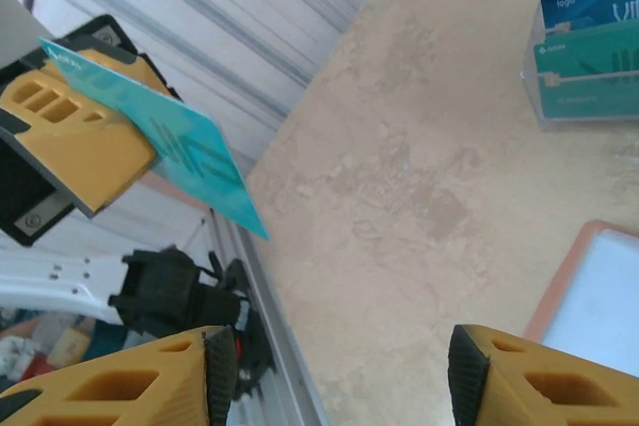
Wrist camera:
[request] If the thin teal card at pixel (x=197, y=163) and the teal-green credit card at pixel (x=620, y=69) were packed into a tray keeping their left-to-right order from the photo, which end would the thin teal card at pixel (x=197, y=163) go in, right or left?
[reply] left
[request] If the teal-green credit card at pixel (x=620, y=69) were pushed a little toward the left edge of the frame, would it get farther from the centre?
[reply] no
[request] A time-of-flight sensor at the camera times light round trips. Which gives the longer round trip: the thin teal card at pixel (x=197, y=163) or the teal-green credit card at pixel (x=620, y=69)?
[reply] the teal-green credit card
